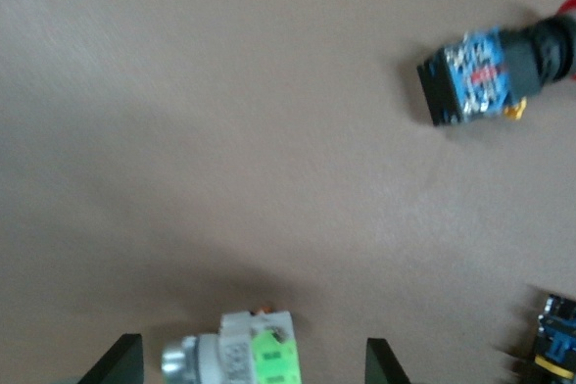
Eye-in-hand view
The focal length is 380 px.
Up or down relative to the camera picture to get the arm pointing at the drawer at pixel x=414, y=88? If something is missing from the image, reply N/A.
N/A
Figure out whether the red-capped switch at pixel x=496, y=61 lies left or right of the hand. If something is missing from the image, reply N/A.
Right.
